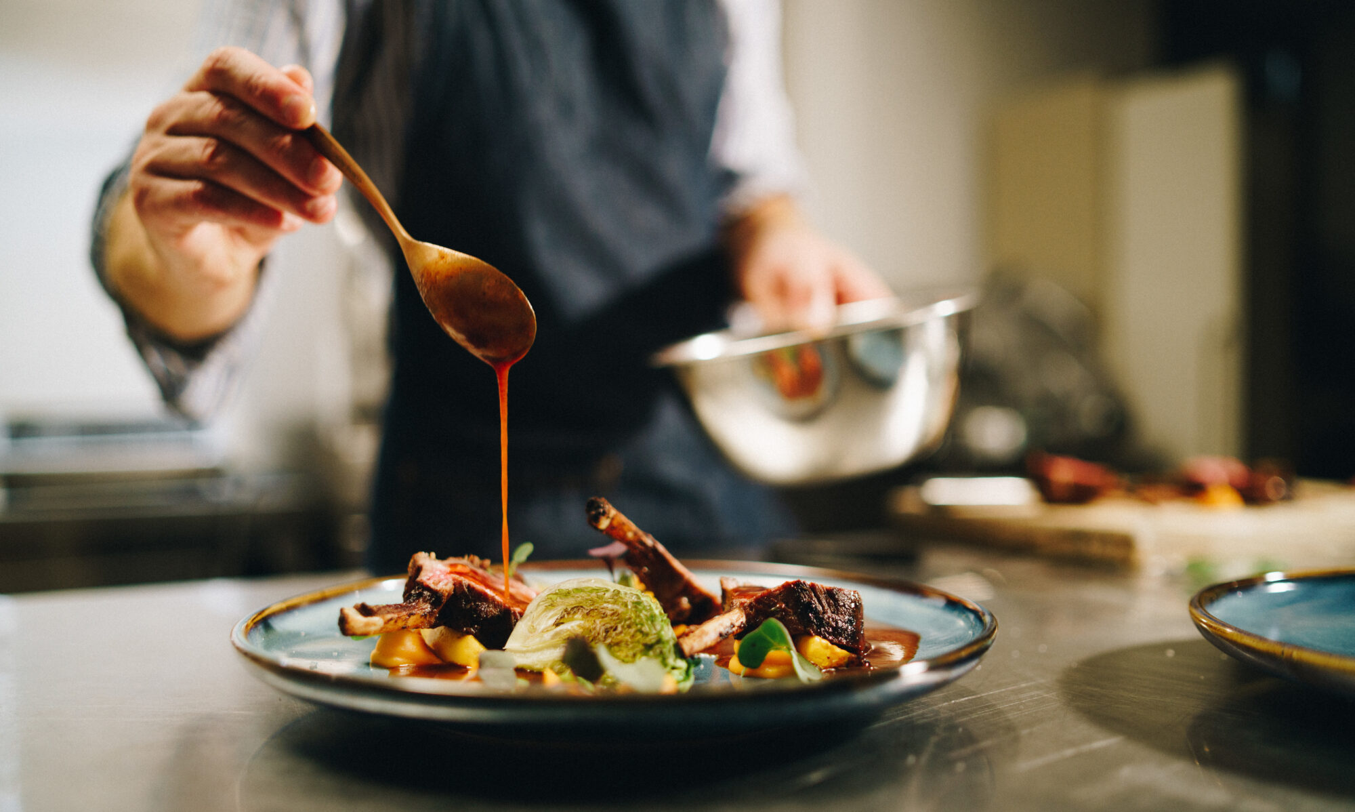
Estimate depth: pixel 862,413. Use centimeters. Use a full sentence.
=> Pixel 862,413 sits 84.4cm from the camera.
Which lies at the greater depth: the grilled meat located at 446,600 or the stainless steel bowl located at 828,388? Use a full sentence.
=> Of the grilled meat located at 446,600 and the stainless steel bowl located at 828,388, the one sitting further away is the stainless steel bowl.
Depth to the plate rim located at 620,699, please. Use centimeters. Use a full sentence.
=> Looking through the camera, the plate rim located at 620,699 is about 38.4cm away.
What's the depth to pixel 646,278 in centimeters? Use a full sentence.
=> Pixel 646,278 sits 109.3cm from the camera.
Give me the direct distance from the grilled meat located at 446,600 to the stainless steel bowl located at 828,388. Use centimeters. Use a full sentence.
=> The estimated distance from the stainless steel bowl located at 828,388 to the grilled meat located at 446,600 is 40.0cm.
